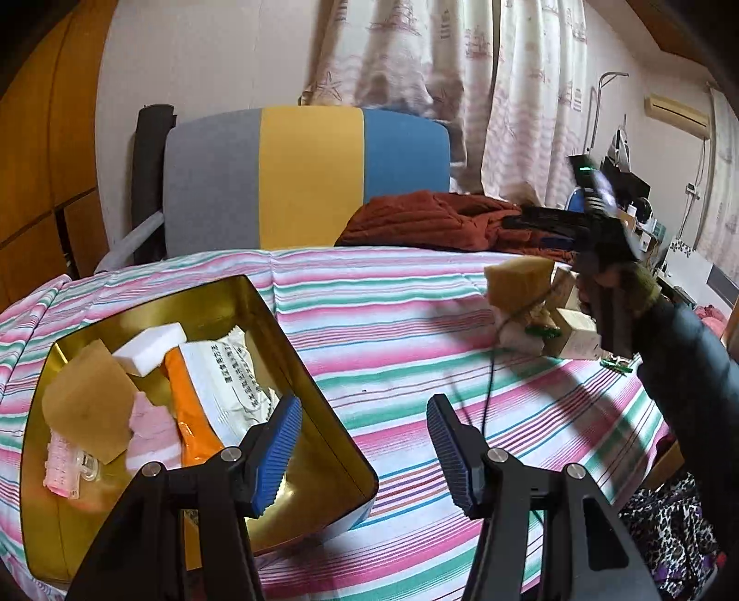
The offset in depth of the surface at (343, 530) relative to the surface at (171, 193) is -63.2 cm.
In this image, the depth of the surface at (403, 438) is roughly 21.0 cm.
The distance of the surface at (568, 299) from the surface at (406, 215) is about 35.8 cm.
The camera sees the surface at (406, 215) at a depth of 55.1 cm.
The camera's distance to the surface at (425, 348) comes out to 30.8 cm.
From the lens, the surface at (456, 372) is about 28.0 cm away.
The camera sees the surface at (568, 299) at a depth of 32.2 cm.
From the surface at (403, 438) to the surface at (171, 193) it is 106.6 cm.
